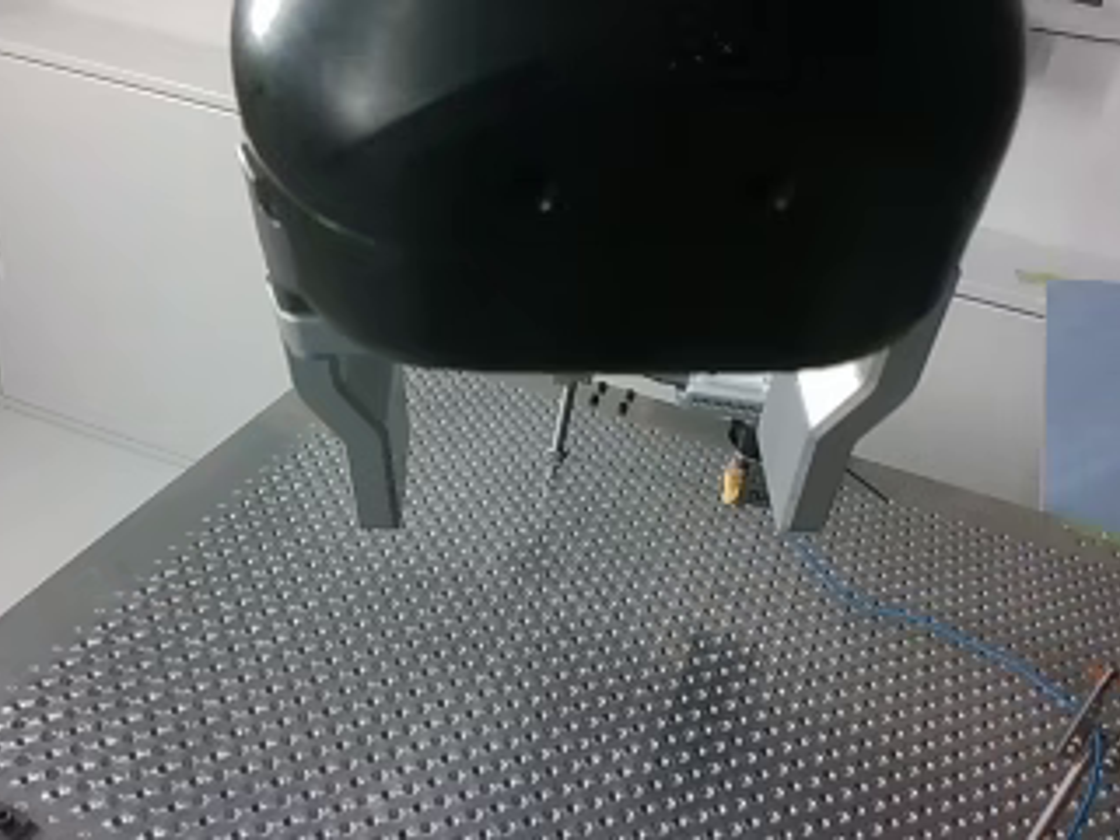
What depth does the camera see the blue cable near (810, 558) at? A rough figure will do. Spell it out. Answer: thirty-four inches
